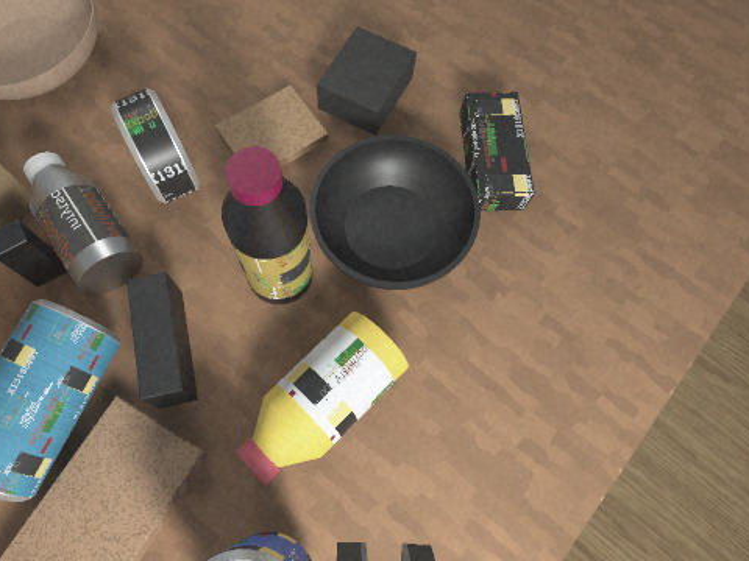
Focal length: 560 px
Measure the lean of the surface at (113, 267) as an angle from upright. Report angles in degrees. 0
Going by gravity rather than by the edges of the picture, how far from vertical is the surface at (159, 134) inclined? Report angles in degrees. 63
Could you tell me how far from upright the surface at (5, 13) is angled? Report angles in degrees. 59
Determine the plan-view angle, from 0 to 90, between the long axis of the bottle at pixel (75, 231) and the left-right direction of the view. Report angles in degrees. 52
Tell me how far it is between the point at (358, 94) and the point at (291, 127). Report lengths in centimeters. 6.4
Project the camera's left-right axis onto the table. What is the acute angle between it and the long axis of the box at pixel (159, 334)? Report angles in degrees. 76
